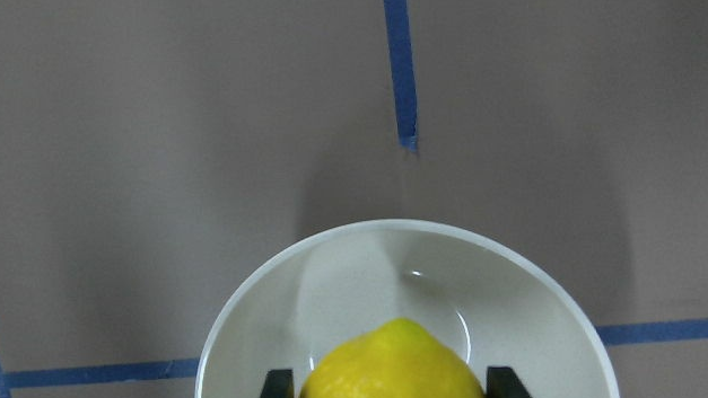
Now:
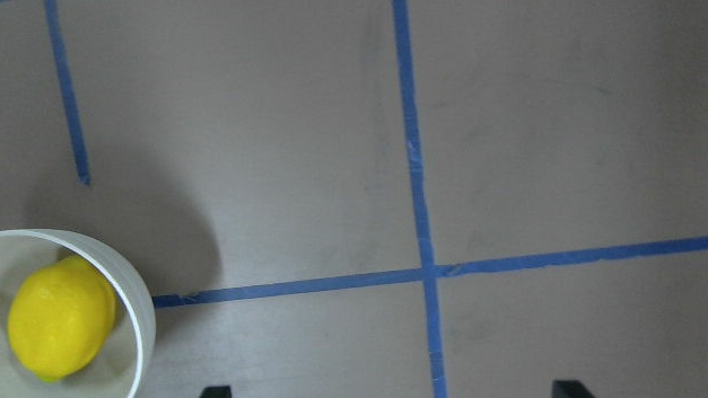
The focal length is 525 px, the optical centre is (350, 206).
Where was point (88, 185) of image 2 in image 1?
[415, 149]
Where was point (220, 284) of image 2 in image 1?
[628, 314]
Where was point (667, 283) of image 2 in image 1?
out of view
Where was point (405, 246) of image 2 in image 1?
out of view
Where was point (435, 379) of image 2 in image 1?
out of view
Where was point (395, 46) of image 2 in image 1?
out of view
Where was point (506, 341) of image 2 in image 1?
out of view
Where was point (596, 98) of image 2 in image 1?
out of view
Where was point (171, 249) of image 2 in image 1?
[547, 257]
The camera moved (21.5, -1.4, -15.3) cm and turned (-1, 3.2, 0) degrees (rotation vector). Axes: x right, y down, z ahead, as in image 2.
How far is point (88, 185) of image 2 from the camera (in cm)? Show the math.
Same point in image 1: (415, 149)
Lens distortion: small
With the camera's turn undone = (415, 149) rotated by (1, -3.2, 0) degrees = (386, 140)
Parallax in x = 386 - 88 = 298 px
Pixels from centre = 386 - 350 = 36 px
Depth = (focal length × move right - pixels from centre × move ahead) / parallax = (525 × 21.5 - 36 × (-15.3)) / 298 = (11287.5 - (-550.8)) / 298 = 11838.3 / 298 = 39.7 cm
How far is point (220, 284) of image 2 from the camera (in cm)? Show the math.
Same point in image 1: (628, 314)
Lens distortion: small
With the camera's turn undone = (628, 314) rotated by (1, -3.2, 0) degrees = (591, 302)
Parallax in x = 591 - 220 = 371 px
Pixels from centre = 591 - 350 = 241 px
Depth = (focal length × move right - pixels from centre × move ahead) / parallax = (525 × 21.5 - 241 × (-15.3)) / 371 = (11287.5 - (-3687.3)) / 371 = 14974.8 / 371 = 40.4 cm
